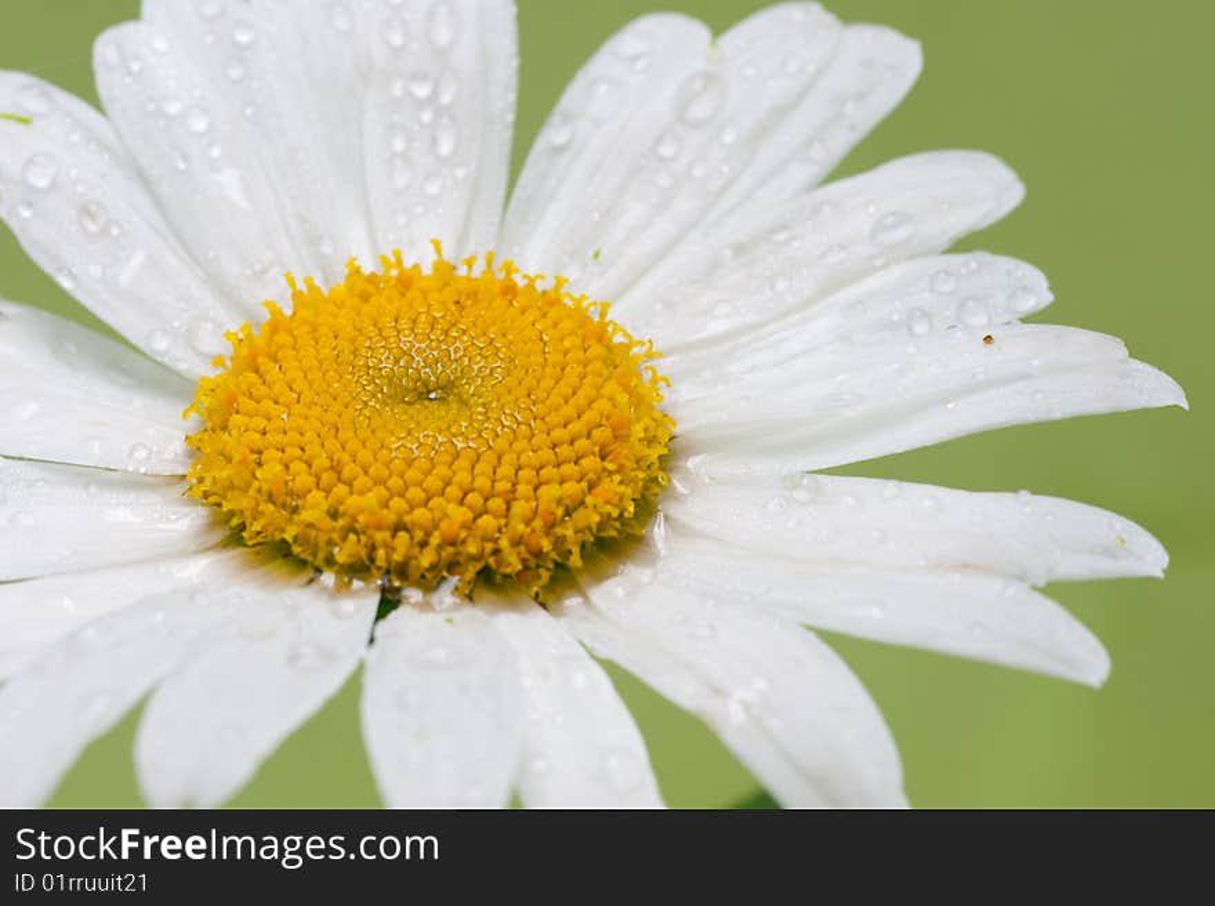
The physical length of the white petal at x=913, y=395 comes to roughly 0.6 in.
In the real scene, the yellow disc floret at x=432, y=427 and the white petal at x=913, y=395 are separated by 0.6 in, point to point.
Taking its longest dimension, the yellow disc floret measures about 0.6 in.
